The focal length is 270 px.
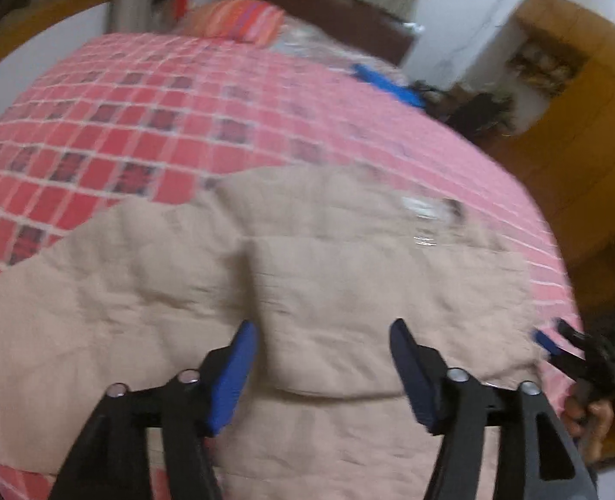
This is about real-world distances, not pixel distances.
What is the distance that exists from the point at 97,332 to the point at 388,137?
1.542 ft

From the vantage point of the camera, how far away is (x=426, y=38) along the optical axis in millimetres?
1854

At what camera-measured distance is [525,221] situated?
54.3 cm

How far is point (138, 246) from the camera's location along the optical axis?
0.160 m

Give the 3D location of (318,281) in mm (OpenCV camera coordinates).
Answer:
(8, 25, 211)

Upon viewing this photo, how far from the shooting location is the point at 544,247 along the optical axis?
1.757 feet

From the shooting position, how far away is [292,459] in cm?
13.4

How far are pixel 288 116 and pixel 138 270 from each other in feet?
0.930

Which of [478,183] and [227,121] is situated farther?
[478,183]

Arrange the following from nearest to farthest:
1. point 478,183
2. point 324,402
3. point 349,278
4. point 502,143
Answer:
point 324,402, point 349,278, point 478,183, point 502,143

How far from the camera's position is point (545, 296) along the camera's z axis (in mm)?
401

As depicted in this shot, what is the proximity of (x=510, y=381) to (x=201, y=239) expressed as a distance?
389mm

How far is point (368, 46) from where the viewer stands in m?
2.002

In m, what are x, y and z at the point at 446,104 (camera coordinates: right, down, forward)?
(1.351, -1.457, 2.095)

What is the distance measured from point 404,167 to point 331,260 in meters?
0.240

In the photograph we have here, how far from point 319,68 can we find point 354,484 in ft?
2.254

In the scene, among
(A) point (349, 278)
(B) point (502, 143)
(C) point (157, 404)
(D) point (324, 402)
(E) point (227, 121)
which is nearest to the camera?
(C) point (157, 404)

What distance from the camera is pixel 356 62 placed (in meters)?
1.694

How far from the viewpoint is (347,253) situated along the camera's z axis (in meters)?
0.240

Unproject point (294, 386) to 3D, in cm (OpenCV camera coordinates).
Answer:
(-0.9, 9.0, 15.9)

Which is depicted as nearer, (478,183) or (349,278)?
(349,278)

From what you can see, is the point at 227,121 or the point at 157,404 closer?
the point at 157,404

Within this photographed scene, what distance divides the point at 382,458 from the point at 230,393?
160 mm
